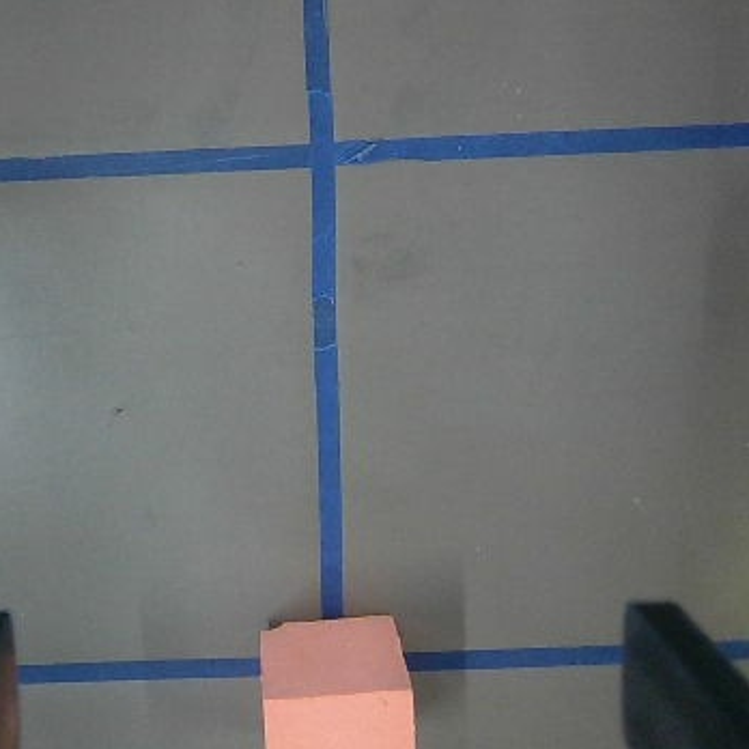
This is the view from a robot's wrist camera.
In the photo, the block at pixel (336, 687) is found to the right of the gripper.
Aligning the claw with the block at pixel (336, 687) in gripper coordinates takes 1 inch right and 6 inches down.
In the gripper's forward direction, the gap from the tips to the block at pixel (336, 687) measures 9 inches.
